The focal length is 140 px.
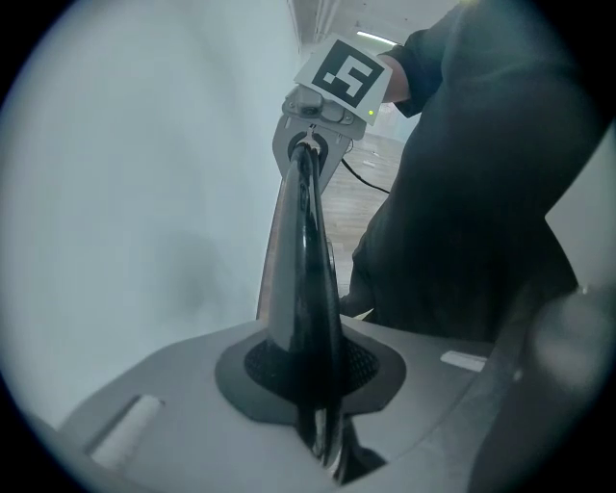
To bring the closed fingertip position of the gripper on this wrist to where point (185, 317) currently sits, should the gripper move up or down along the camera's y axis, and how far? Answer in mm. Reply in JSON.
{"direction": "down", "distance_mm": 118}

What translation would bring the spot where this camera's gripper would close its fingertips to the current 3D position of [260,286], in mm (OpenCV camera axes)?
(-325, 241, 832)

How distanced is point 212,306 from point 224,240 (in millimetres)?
219

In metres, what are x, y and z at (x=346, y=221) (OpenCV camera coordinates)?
(0.408, -0.218, 1.446)

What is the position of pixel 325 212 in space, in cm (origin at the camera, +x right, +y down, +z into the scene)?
(19.7, -32.5, 149.6)

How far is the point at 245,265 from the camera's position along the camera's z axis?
0.676 meters

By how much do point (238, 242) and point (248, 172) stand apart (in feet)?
1.117

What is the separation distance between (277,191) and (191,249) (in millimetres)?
1331

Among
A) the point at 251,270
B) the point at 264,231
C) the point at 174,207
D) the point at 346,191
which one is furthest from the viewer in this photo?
the point at 346,191

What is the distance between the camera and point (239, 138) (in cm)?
47.3

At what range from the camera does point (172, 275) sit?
9.13 inches

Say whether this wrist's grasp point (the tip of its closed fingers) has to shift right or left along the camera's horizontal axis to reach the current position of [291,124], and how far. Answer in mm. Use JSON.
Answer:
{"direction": "left", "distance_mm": 28}

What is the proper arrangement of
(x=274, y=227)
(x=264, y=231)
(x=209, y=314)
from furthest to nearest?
(x=274, y=227) > (x=264, y=231) > (x=209, y=314)

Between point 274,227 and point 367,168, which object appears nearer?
point 274,227

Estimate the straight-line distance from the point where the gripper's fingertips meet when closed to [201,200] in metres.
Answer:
0.385

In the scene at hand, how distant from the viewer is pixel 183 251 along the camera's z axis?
0.265 metres

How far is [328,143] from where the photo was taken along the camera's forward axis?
0.563 ft

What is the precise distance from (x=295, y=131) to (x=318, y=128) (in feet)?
0.096

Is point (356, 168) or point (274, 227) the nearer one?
point (274, 227)

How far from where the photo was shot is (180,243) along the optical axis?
10.06 inches

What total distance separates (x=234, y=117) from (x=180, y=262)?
521mm

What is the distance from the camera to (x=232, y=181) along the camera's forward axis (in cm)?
48.2

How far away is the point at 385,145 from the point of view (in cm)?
347.1

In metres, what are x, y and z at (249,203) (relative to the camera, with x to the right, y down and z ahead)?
(-0.287, -0.200, 0.691)

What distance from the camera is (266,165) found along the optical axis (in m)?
0.928

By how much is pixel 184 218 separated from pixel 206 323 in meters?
0.294
